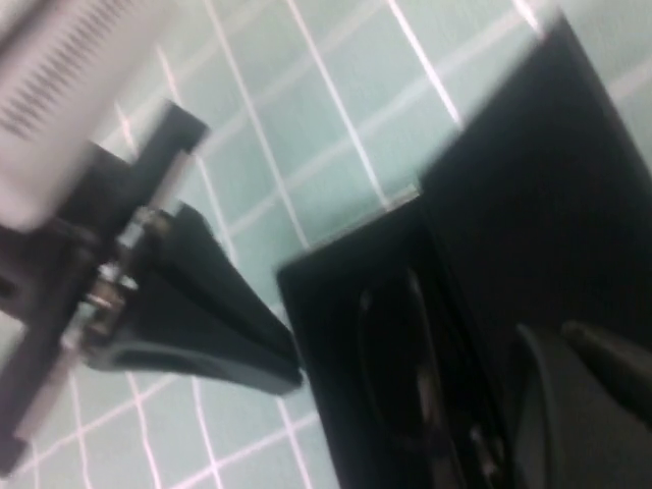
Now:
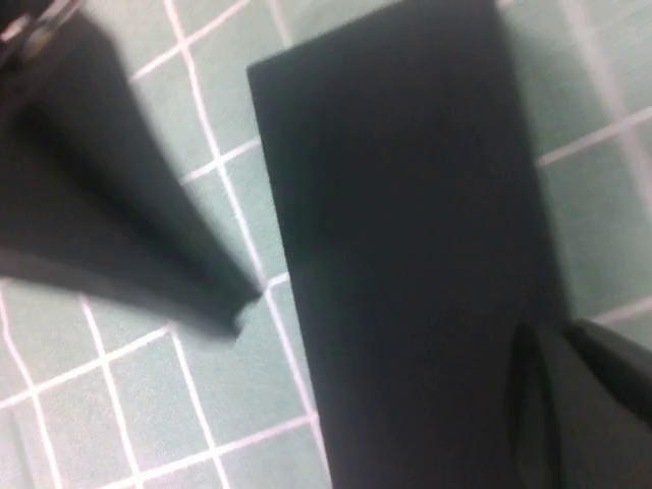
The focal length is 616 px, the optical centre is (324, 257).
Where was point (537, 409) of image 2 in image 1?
on the gripper
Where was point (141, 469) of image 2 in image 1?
out of view
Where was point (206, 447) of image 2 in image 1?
out of view
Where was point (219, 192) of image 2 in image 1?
hidden
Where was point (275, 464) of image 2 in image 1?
out of view
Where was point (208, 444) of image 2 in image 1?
out of view
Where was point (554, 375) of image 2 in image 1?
on the gripper
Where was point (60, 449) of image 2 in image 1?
out of view
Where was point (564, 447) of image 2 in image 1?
on the gripper
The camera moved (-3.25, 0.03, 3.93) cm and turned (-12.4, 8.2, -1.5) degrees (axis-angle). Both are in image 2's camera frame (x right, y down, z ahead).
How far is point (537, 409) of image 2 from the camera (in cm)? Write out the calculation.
Match in image 1: it moves with the camera, so can't triangulate
Depth ≈ 9.9 cm
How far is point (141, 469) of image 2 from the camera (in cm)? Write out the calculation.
Match in image 1: out of view, so can't triangulate
Depth ≈ 27.1 cm
